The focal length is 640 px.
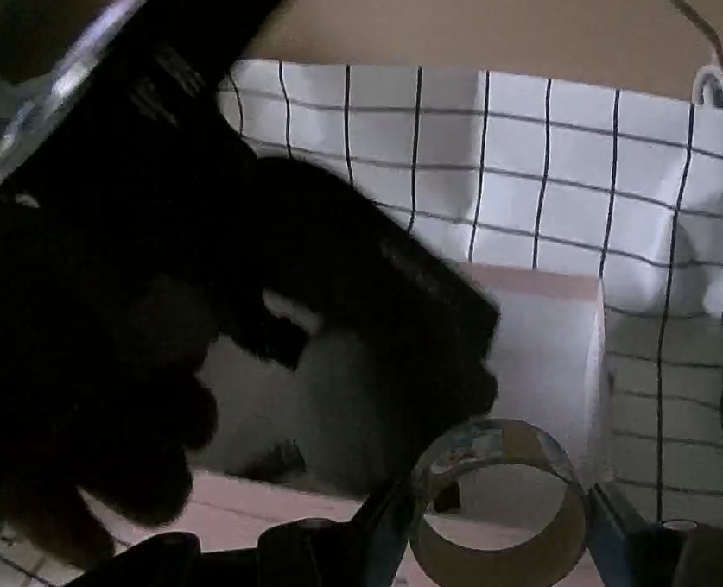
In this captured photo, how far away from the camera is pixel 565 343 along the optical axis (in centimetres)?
37.3

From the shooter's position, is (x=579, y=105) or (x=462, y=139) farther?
(x=462, y=139)

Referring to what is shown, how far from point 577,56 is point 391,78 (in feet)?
0.40

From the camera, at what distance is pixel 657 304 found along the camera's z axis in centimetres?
37.9

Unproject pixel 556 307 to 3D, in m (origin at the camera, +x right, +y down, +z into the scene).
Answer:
(0.114, 0.008, 0.366)

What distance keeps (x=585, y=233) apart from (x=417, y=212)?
0.12 meters

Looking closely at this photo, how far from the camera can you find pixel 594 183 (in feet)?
1.25

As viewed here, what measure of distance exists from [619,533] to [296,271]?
0.362ft

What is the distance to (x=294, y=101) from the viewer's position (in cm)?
43.9

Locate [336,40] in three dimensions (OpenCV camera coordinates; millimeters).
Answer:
(-24, -182, 442)

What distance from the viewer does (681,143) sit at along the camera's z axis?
12.95 inches

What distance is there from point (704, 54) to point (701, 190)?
0.300 ft

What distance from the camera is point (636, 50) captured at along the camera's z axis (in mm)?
357

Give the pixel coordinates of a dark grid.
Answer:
(573, 166)

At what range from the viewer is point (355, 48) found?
439 millimetres

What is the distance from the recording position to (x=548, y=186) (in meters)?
0.40

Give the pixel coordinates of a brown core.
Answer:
(500, 512)

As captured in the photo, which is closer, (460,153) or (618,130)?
(618,130)
